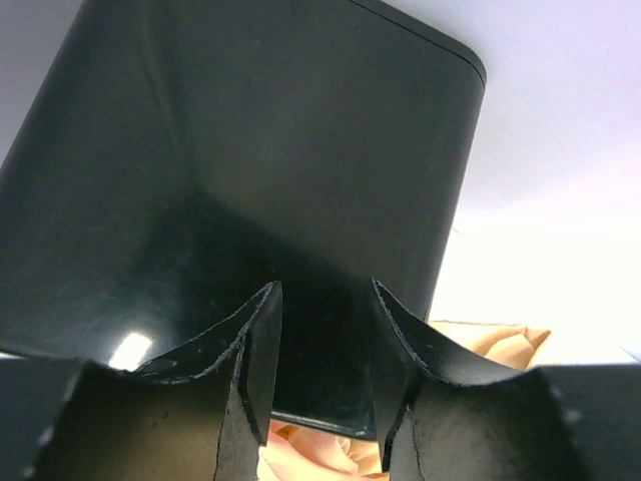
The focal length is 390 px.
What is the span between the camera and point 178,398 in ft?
0.151

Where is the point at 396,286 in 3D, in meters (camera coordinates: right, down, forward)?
(0.031, 0.019, 0.172)

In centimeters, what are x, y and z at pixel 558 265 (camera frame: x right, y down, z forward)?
(20.6, 2.1, 34.5)

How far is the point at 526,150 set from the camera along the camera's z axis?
0.244m

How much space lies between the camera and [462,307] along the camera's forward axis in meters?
0.385

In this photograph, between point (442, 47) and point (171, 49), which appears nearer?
point (171, 49)

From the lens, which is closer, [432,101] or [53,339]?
[53,339]

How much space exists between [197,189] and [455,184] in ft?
0.393

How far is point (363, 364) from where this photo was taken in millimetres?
163

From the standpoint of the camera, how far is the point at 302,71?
0.170m

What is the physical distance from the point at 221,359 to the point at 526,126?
22.2cm

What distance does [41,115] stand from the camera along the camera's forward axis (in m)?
0.150

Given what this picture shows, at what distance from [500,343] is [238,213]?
31.8 centimetres

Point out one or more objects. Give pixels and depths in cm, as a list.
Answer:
- black box [250,180]: 15.9 cm

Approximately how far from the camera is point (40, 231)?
139 mm

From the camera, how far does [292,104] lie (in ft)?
0.548

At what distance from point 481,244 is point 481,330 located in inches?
3.32

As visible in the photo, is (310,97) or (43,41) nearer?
(310,97)
